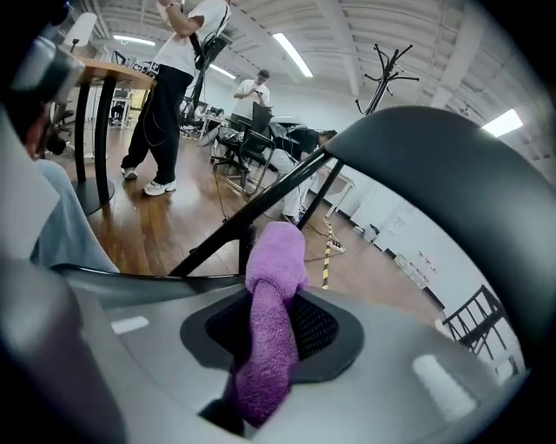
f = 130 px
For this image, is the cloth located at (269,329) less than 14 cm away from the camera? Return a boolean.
True

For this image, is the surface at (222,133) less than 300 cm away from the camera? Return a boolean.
True

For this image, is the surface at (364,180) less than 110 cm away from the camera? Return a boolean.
False

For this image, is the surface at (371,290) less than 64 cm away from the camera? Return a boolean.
False

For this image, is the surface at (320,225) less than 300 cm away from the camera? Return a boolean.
True

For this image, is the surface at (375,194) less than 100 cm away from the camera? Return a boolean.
False

